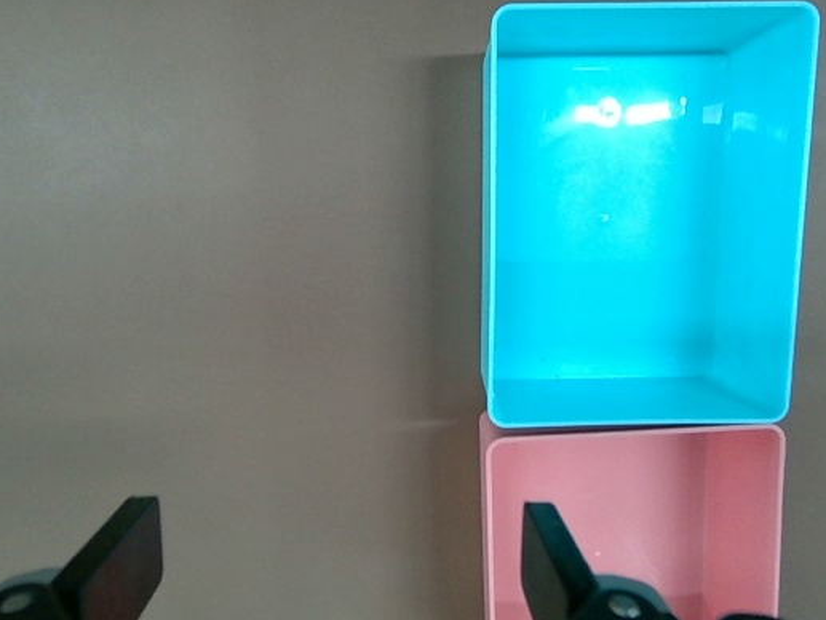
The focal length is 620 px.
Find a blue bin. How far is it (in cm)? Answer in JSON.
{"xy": [647, 123], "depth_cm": 55.5}
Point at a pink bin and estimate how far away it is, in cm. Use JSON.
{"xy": [673, 510], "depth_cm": 59.9}
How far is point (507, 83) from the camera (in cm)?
55.2
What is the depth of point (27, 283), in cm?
57.0
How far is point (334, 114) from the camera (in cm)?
55.2
